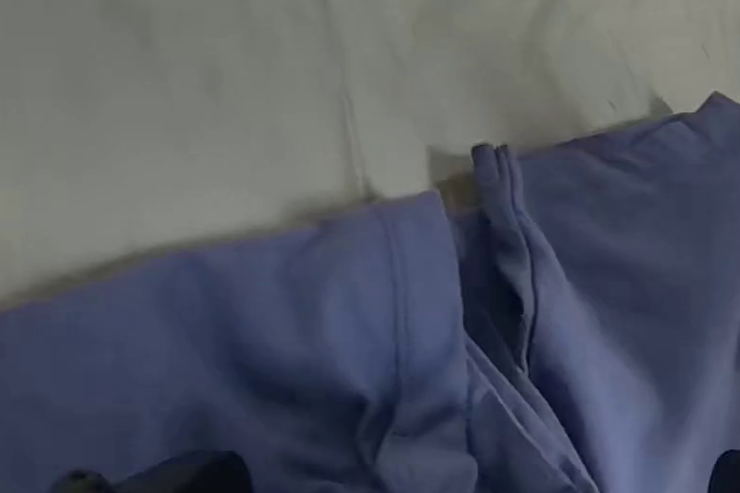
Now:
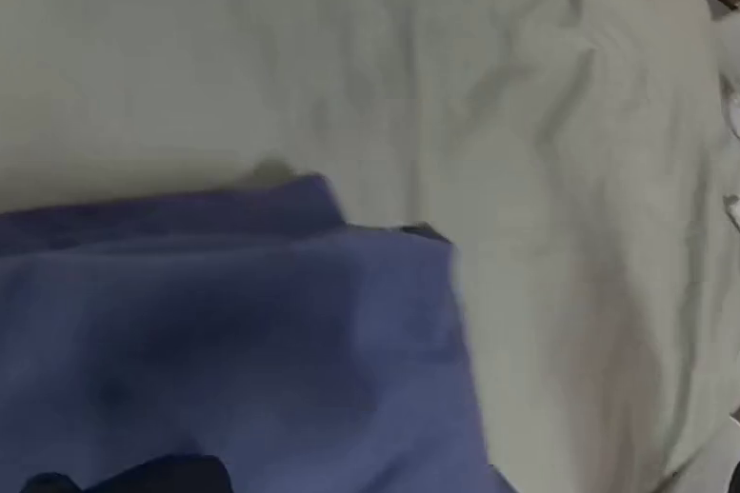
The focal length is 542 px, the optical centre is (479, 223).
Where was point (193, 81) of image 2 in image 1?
[73, 85]
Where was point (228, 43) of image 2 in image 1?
[107, 37]
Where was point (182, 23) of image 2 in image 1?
[57, 33]
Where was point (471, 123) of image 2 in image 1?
[423, 46]
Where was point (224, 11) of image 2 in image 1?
[101, 9]
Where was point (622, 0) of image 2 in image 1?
out of view
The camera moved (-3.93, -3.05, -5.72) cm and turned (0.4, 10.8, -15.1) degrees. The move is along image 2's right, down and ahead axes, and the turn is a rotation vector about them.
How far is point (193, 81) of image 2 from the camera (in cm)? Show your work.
Match in image 1: (73, 85)
Lens distortion: too large to triangulate
Estimated depth ≈ 17.5 cm
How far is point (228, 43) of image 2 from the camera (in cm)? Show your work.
Match in image 1: (107, 37)
Lens distortion: too large to triangulate
Estimated depth ≈ 18.7 cm
